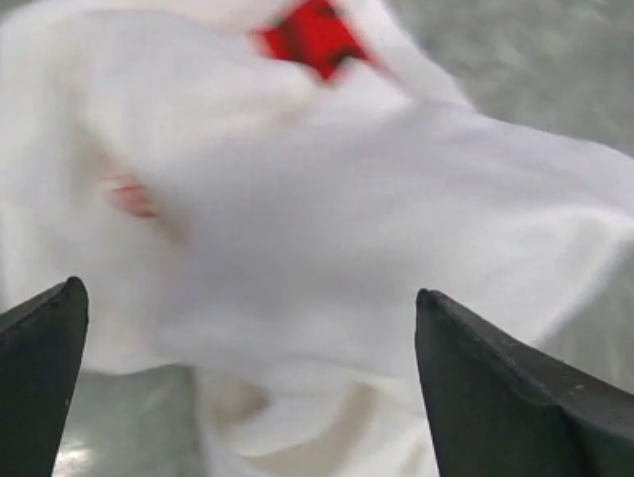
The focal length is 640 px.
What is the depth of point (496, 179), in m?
0.21
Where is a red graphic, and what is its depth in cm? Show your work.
Pixel: (314, 36)
Opposite edges: (291, 12), (333, 75)
Span in the image = √((333 − 291)² + (75 − 12)²) = 76 px
Actual span ≈ 3.3 cm
Distance from the camera = focal length × actual span ÷ span in the image = 640 × 3.3 ÷ 76 = 27.8 cm
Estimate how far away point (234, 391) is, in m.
0.28
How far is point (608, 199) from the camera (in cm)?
19.6
